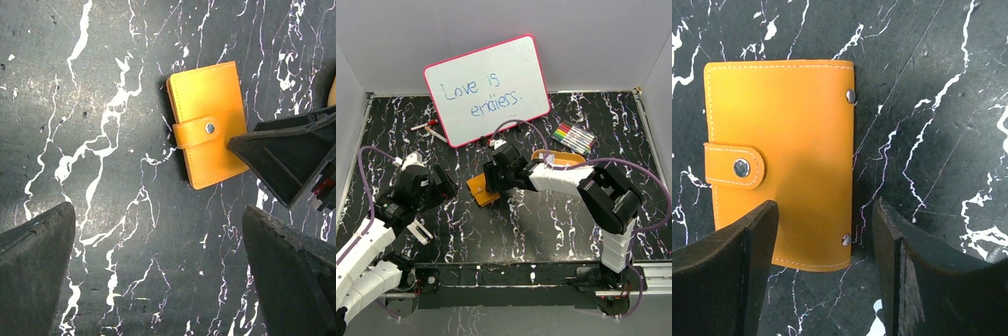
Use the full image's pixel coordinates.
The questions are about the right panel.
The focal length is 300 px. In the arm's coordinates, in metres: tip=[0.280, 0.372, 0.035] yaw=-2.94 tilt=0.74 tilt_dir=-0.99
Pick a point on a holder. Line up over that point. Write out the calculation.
Holder: pixel (780, 140)
Where the gripper would land: (823, 206)
Offset right in the image: about -0.021 m
Offset up in the image: about 0.032 m
Image right, in the arm's axes = (cos(yaw), sin(yaw)) = (cos(-2.94), sin(-2.94)) = (-0.980, -0.200)
Image up, in the arm's axes = (-sin(yaw), cos(yaw)) = (0.200, -0.980)
Move = offset right * image right + offset up * image up = -0.021 * (-0.980, -0.200) + 0.032 * (0.200, -0.980) = (0.027, -0.027) m
Target = tip + move = (0.280, 0.372) + (0.027, -0.027) = (0.307, 0.345) m
Distance to move = sqrt(0.027^2 + (-0.027)^2) = 0.038 m
Lined up already (within 0.02 m)? 0.038 >= 0.02, so no
